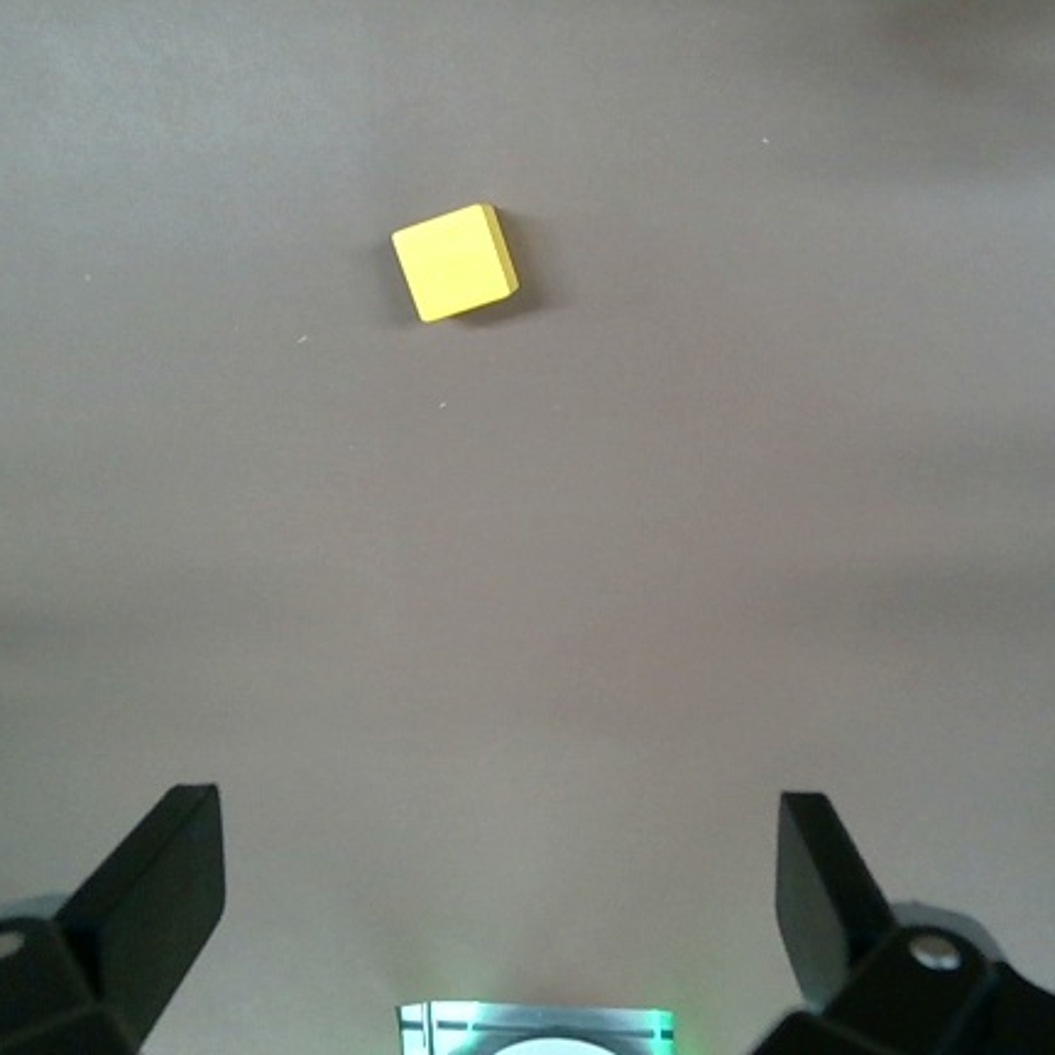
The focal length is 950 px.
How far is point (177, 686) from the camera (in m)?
0.62
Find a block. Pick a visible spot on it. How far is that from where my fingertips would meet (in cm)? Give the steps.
Where the fingertips would meet: pixel (509, 816), depth ~ 16.4 cm
Block: pixel (456, 265), depth ~ 49.3 cm
Forward = object depth - fingertip depth = 49.3 - 16.4 = 32.9 cm
Right of the fingertips ~ -4.9 cm
Down from the fingertips ~ -16.7 cm
Distance = sqrt(forward**2 + right**2 + down**2) = sqrt(32.9**2 + (-4.9)**2 + (-16.7)**2) = 37.2 cm
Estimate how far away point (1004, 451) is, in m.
0.55
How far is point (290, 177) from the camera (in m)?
0.53
